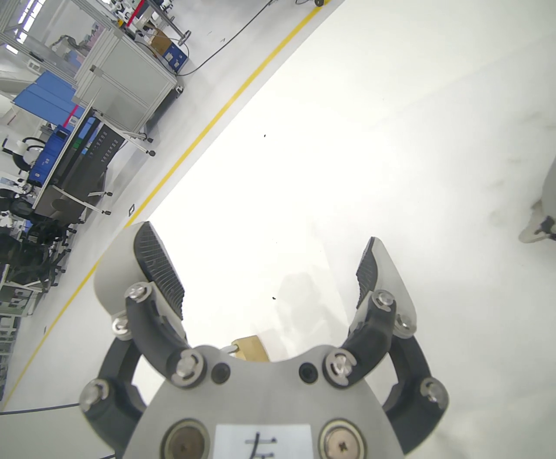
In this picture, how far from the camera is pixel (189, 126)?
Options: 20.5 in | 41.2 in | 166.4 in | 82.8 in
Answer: 82.8 in
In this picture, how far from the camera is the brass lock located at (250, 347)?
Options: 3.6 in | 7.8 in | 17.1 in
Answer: 7.8 in
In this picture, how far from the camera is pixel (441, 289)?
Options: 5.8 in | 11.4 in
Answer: 5.8 in
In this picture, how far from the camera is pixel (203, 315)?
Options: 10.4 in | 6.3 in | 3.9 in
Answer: 10.4 in
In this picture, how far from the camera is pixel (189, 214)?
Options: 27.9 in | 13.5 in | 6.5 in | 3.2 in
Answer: 13.5 in
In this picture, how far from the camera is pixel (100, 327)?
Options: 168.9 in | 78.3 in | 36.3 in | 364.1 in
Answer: 78.3 in
